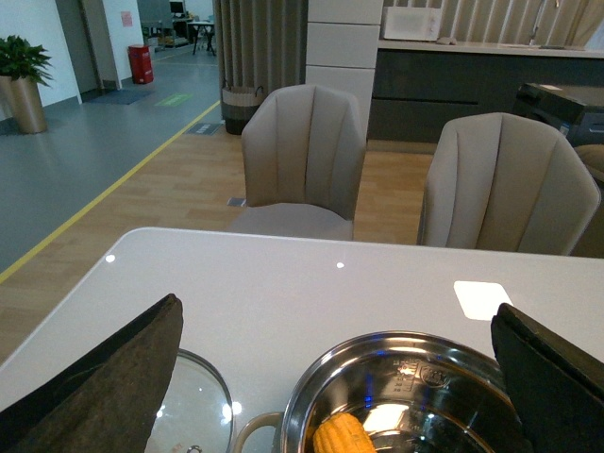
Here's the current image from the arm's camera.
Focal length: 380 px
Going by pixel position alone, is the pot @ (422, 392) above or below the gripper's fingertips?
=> below
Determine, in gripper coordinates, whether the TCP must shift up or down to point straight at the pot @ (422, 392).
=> down
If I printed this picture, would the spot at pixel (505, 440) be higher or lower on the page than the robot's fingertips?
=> lower
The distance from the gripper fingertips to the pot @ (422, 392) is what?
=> 336 mm
